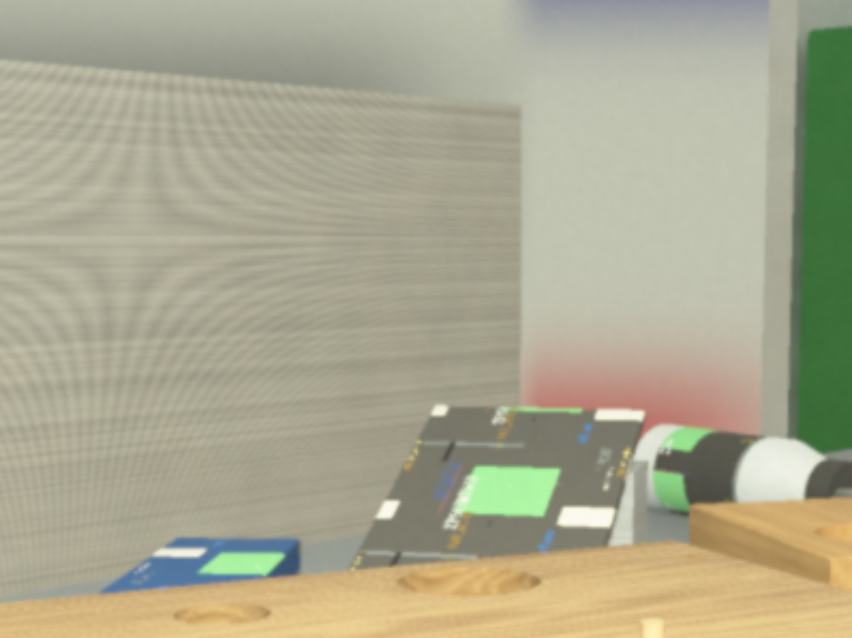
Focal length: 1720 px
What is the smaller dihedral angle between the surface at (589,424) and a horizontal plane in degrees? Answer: 21
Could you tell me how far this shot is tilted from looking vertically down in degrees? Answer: 87
